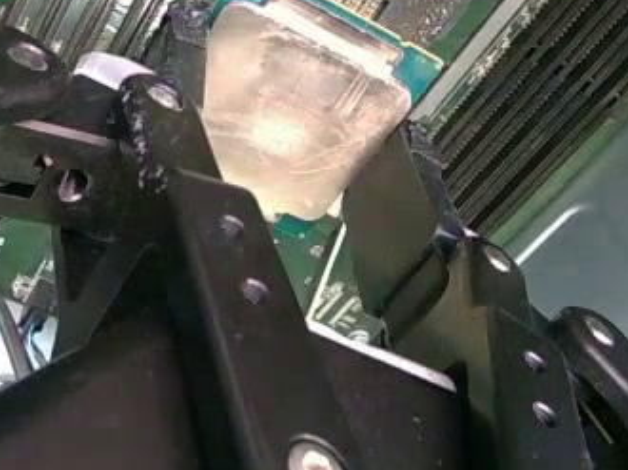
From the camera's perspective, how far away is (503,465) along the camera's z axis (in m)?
0.081

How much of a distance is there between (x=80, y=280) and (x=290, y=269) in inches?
5.89

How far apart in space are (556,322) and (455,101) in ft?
0.354

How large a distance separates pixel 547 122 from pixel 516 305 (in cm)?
11.7

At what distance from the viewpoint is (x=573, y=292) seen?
22.5 centimetres

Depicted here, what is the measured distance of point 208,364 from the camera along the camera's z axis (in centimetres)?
7.1

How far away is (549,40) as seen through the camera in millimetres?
205

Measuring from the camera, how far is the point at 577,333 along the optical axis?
0.117 m

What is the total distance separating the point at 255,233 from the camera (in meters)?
0.089

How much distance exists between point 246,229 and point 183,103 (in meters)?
0.032

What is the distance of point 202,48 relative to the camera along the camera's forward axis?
0.131 meters

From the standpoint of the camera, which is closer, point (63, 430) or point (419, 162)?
point (63, 430)

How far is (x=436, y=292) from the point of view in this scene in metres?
0.122

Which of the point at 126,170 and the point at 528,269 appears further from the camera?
the point at 528,269

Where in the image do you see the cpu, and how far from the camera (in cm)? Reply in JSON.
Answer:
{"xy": [301, 99], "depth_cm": 14.5}

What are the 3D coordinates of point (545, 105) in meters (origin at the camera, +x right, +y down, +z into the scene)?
(0.065, -0.037, 0.218)

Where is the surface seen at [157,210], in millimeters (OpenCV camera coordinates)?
(-19, -3, 90)

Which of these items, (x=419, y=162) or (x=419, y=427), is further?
(x=419, y=162)
